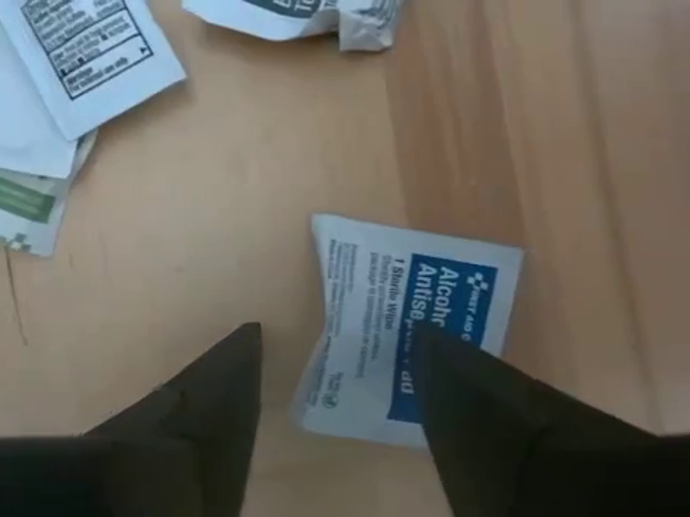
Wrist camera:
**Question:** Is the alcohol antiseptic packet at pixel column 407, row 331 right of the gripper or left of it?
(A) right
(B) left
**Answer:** (A)

